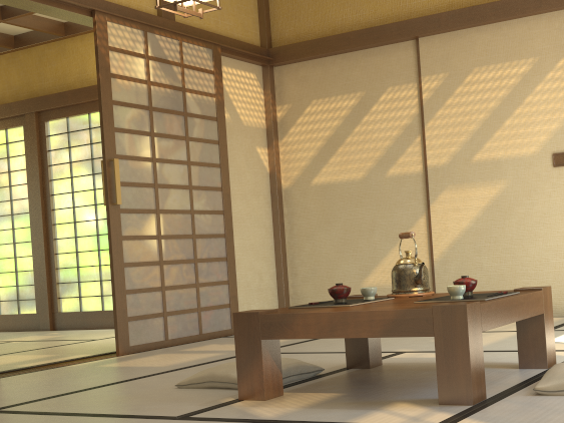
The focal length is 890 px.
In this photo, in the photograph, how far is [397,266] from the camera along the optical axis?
13.2 feet

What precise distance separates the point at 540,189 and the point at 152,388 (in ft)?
11.7

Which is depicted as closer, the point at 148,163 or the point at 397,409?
the point at 397,409

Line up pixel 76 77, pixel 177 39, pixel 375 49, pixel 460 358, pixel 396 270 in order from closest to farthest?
pixel 460 358
pixel 396 270
pixel 177 39
pixel 375 49
pixel 76 77

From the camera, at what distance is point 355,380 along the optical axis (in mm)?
3833

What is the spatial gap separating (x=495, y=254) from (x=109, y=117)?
2.97m

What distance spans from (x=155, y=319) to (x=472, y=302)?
351cm

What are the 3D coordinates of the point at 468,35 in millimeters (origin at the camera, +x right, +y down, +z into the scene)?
(1428, -1346, 6788)

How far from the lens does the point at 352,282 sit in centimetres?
736

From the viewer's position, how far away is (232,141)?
7.31 metres

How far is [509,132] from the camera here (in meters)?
6.59

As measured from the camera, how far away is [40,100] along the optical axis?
30.4ft

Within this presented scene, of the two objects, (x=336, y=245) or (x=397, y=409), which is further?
(x=336, y=245)

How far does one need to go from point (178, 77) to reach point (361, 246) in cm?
200

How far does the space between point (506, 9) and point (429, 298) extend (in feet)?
11.5

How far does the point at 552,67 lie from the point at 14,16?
4836mm

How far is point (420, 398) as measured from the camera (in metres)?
3.22

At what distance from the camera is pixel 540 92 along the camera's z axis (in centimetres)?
647

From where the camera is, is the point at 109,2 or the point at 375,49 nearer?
the point at 109,2

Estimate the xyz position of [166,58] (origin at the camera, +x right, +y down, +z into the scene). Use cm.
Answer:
(-82, -110, 657)

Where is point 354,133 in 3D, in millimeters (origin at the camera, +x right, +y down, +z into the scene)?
(599, -641, 7366)

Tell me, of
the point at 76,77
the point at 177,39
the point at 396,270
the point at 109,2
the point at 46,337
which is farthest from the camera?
the point at 76,77

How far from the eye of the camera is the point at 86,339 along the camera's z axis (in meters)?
7.57
